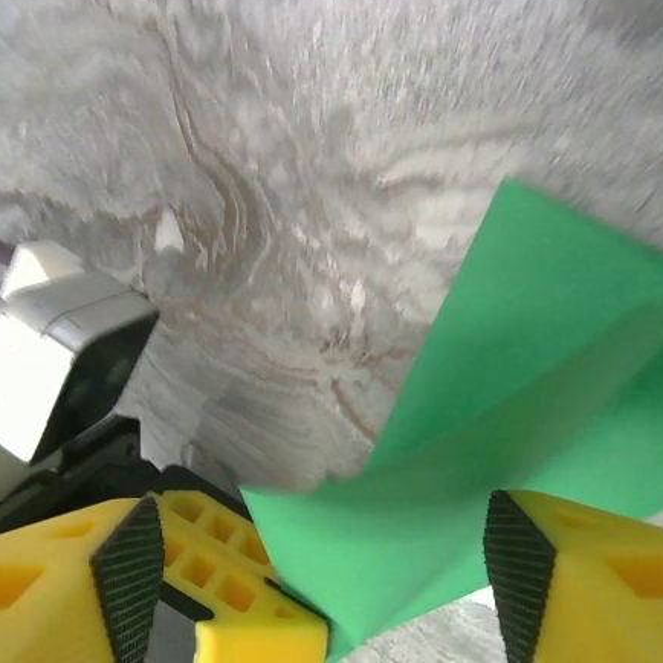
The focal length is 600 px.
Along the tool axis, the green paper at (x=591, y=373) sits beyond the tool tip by 37 mm.
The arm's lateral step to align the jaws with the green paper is 57 mm to the right.
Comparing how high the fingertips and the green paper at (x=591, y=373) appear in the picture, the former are lower.
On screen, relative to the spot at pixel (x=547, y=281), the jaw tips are lower.
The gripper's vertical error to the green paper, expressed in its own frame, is 4 mm up.
